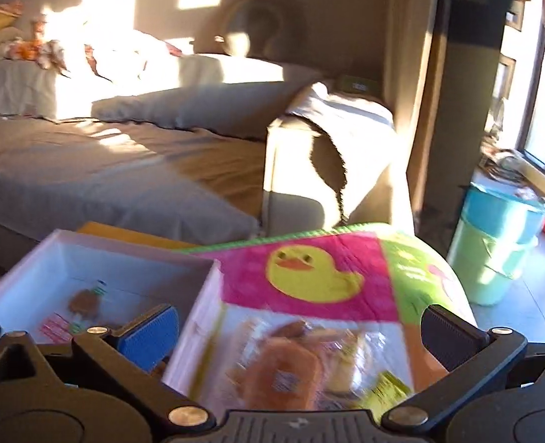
1. Say which is more distant from the camera: the spot at (156, 144) or the box near (203, 296).
the spot at (156, 144)
2. i need the depth for the spot at (54, 263)
36.5 cm
3. how far is the spot at (156, 144) from the box near (203, 296) in real life
89.2 cm
4. Can you tell me which is farther away, the spot at (299, 370) or the spot at (61, 136)?
the spot at (61, 136)
5. Estimate how far from the lens the spot at (100, 140) is.
110.7 cm
6. I'd like the distance from the camera to the spot at (192, 337).
29.2 cm
7. If I drew a straight line from the spot at (192, 337) to the spot at (54, 263), how long would it be?
19.8 cm
